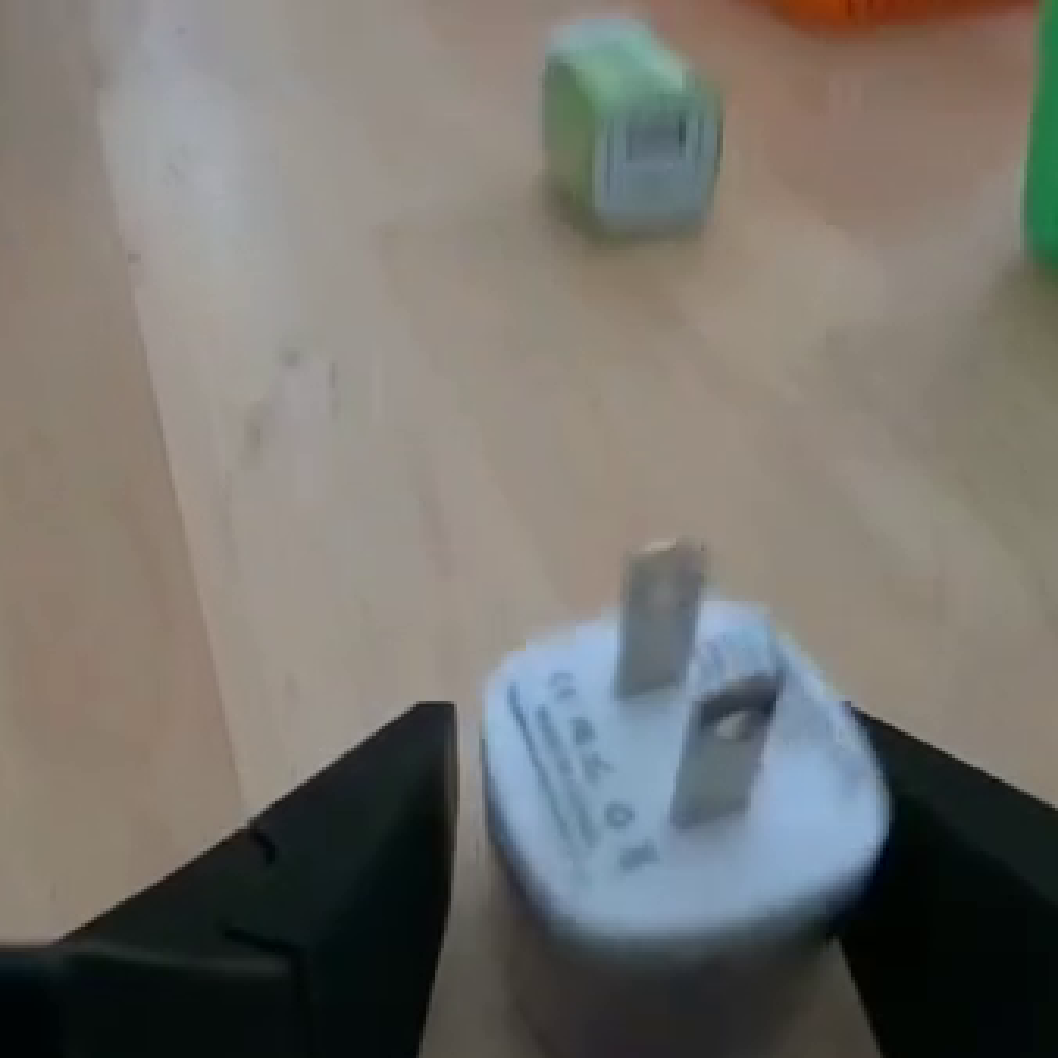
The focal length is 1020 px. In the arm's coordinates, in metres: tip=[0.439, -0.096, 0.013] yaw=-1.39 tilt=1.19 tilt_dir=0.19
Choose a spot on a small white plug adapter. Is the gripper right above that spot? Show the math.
Small white plug adapter: at (680, 821)
Going straight down, the gripper lands at: (625, 811)
Offset right in the image ≈ 0.002 m
Offset up in the image ≈ -0.025 m
Image right, in the arm's axes = (cos(yaw), sin(yaw)) = (cos(-1.39), sin(-1.39)) = (0.180, -0.984)
Image up, in the arm's axes = (-sin(yaw), cos(yaw)) = (0.984, 0.180)
Move = offset right · image right + offset up · image up = 0.002 · (0.180, -0.984) + (-0.025) · (0.984, 0.180) = (-0.024, -0.006) m
Target = tip + move = (0.439, -0.096) + (-0.024, -0.006) = (0.415, -0.102) m
Length of the move = √((-0.024)² + (-0.006)²) = 0.025 m
Lined up (within 0.02 m)? 0.025 ≥ 0.02, so no
